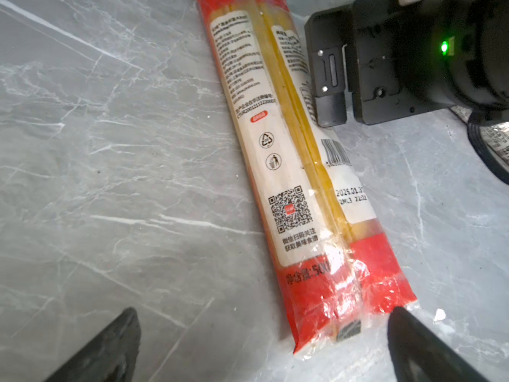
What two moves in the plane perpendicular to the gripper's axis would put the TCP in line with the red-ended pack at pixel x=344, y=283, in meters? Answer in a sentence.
To line the gripper up with the red-ended pack at pixel x=344, y=283 in its own frame, it should move 0.047 meters to the right and 0.031 meters down.
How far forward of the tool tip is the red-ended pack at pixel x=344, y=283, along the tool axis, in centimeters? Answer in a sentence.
Only counting the approach direction, the red-ended pack at pixel x=344, y=283 is forward of the fingertip plane by 4.5 centimeters.
